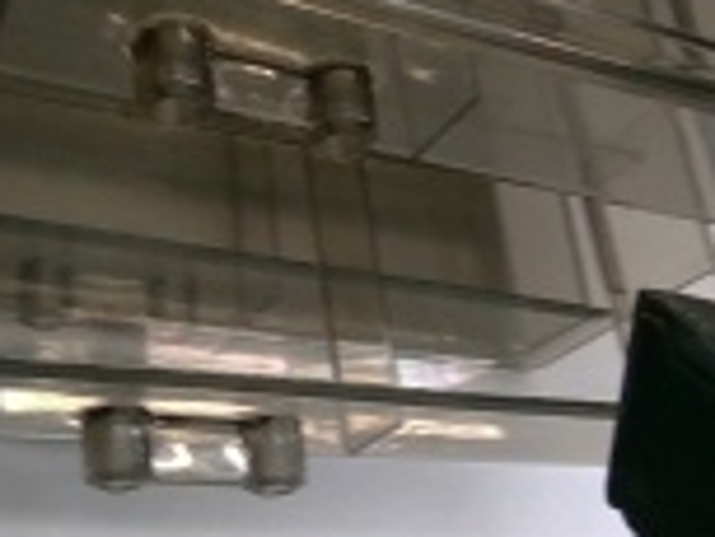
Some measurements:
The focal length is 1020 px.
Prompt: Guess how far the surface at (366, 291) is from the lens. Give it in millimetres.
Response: 211 mm

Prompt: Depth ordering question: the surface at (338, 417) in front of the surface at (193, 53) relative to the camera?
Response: no

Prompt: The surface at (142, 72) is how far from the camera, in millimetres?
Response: 136 mm

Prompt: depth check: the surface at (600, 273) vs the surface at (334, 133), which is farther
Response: the surface at (600, 273)

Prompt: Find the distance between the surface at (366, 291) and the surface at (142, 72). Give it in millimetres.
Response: 87 mm

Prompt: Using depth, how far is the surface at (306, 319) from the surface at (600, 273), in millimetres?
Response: 65 mm

